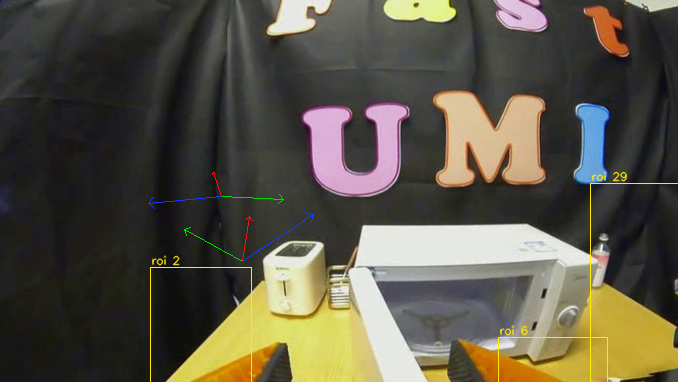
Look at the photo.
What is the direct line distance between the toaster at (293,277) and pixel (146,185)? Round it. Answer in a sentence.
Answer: Pixel (146,185) lies at a distance from the toaster at (293,277) of about 43 cm.
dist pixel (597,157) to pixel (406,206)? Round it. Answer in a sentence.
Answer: Measured in 3D, the distance from pixel (597,157) to pixel (406,206) is 66 cm.
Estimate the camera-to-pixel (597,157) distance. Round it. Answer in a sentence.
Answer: From the lens, pixel (597,157) is about 71 cm away.
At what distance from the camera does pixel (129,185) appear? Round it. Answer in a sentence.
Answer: The camera sees pixel (129,185) at a depth of 58 cm.
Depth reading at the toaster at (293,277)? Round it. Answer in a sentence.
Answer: The estimated depth of the toaster at (293,277) from the camera is 62 cm.
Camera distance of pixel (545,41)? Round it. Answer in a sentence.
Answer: The z-distance from the camera to pixel (545,41) is 71 cm.
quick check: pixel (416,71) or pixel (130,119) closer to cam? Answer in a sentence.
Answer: Between pixel (416,71) and pixel (130,119), the one more in the foreground is pixel (130,119).
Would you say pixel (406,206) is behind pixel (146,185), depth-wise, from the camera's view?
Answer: Yes.
